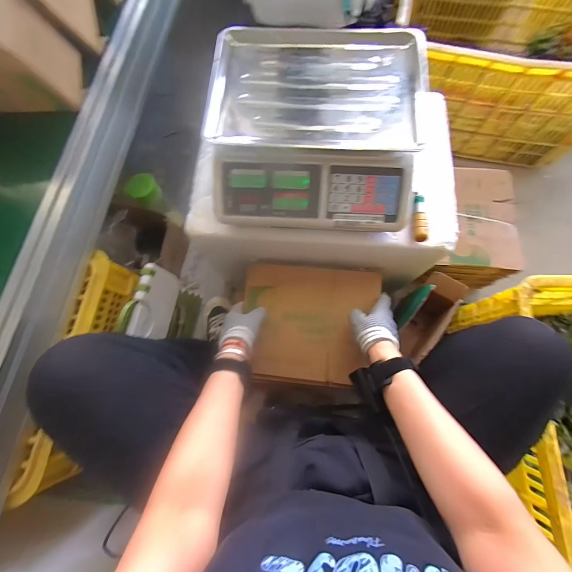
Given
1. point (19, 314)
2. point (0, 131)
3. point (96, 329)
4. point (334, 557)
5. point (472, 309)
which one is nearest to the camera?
point (334, 557)

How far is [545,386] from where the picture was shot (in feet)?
1.081

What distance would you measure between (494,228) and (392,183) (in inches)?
17.19

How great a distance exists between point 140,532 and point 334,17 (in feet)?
3.018

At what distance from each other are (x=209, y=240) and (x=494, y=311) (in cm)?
57.3

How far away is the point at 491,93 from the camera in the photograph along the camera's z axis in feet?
2.246

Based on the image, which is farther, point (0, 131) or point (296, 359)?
point (0, 131)

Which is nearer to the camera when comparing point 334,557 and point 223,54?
point 334,557

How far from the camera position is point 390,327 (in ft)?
1.462

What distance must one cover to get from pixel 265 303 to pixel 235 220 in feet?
0.600

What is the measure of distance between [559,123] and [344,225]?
75.6 cm

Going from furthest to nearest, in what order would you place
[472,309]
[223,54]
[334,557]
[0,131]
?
[0,131], [472,309], [223,54], [334,557]

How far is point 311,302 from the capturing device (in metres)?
0.564

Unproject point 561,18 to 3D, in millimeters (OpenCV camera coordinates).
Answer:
(817, -793, 803)

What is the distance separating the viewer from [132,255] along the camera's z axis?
28.81 inches

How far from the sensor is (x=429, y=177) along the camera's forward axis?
0.520m

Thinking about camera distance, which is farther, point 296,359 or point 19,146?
point 19,146

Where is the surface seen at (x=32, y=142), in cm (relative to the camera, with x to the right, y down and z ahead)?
(-69.0, -39.3, 74.4)

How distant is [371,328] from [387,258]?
17.6 cm

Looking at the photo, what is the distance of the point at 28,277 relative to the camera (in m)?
0.400

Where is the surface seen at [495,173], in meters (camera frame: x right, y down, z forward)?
(0.532, -0.287, 0.688)

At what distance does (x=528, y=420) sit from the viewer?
340 millimetres

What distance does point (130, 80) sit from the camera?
21.65 inches
